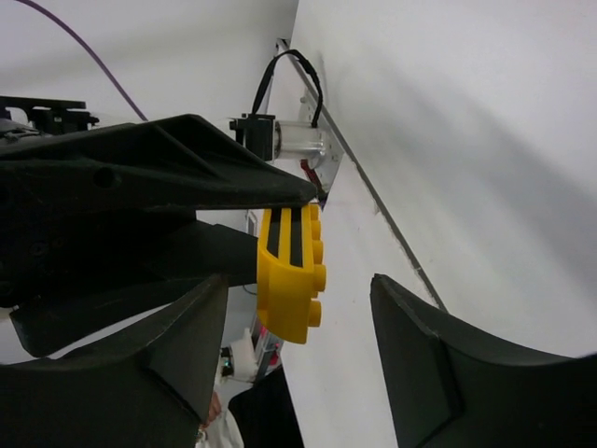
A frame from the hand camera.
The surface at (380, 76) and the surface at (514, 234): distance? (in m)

The distance is about 0.28 m.

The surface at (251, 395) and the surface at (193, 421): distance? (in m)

The distance is about 1.15 m.

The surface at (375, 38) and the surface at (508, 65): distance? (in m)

The distance is about 0.23 m.

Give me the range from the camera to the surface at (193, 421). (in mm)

Maybe 100 mm.

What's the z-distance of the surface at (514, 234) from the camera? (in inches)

I'd say 12 in.

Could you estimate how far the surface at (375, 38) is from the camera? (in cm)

It's roughly 48 cm from the lens.

